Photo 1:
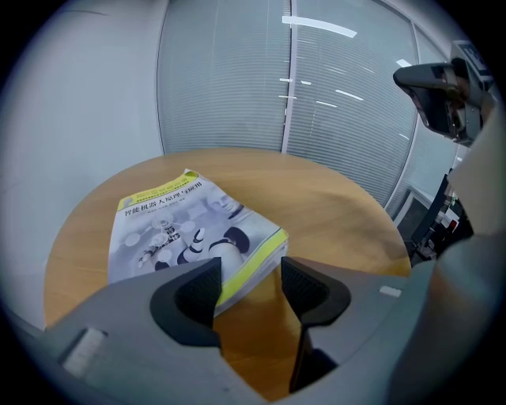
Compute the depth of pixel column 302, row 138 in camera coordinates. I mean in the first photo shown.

72.0 centimetres.

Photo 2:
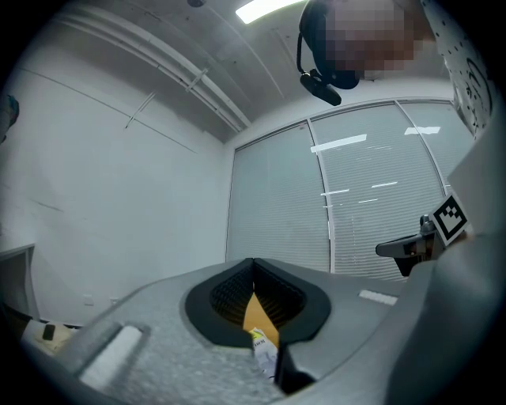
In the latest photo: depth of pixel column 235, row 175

162.9 centimetres.

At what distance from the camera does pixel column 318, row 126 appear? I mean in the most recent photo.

109.6 centimetres.

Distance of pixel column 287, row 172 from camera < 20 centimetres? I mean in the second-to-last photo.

No.

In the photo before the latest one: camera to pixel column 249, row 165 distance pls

43.1 centimetres.

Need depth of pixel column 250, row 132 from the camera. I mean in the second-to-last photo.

77.0 centimetres.

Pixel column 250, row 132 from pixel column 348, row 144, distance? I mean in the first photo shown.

71.1 centimetres.

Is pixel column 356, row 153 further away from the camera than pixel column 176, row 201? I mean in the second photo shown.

No.

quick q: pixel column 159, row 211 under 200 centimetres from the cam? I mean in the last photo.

Yes.

